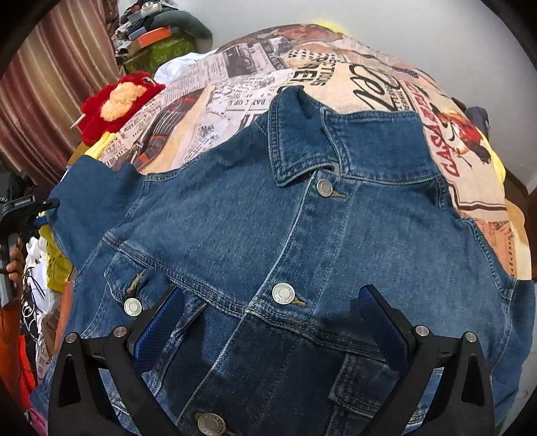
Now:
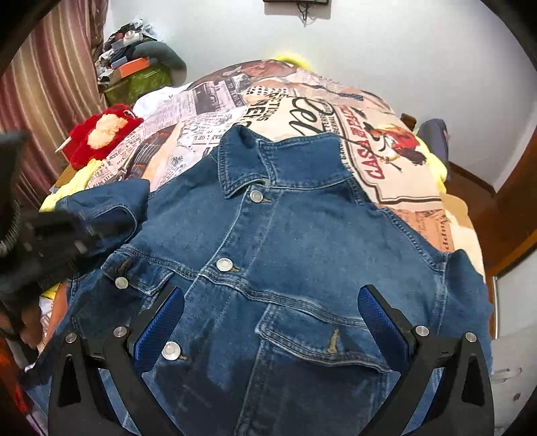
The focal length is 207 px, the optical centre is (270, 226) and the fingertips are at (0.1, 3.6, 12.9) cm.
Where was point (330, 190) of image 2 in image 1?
[416, 188]
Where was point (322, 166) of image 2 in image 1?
[406, 154]
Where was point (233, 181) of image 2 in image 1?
[291, 163]
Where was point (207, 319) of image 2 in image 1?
[262, 379]
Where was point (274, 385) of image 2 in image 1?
out of view
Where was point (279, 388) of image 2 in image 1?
out of view
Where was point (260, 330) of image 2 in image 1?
[336, 395]
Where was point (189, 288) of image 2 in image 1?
[233, 332]
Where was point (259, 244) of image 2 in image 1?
[331, 261]
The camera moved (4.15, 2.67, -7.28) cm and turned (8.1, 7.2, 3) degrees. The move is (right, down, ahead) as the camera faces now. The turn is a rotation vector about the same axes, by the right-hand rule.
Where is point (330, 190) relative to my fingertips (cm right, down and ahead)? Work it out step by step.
Match in image 1: (416, 188)
Lens distortion: too large to triangulate
Estimated depth ~ 25.9 cm
Right of the camera ~ 7.8 cm
Down from the camera ~ -4.7 cm
From the fingertips = (right, down, depth) - fingertips = (7.8, -4.7, 25.9) - (0.1, 3.6, 12.9) = (7.7, -8.3, 13.0) cm
Would closing now pinch that exact spot? no
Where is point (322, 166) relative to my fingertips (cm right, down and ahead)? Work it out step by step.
Match in image 1: (406, 154)
Lens distortion: too large to triangulate
Estimated depth ~ 26.1 cm
Right of the camera ~ 6.8 cm
Down from the camera ~ -8.0 cm
From the fingertips = (right, down, depth) - fingertips = (6.8, -8.0, 26.1) - (0.1, 3.6, 12.9) = (6.7, -11.6, 13.2) cm
Would closing now pinch that exact spot? no
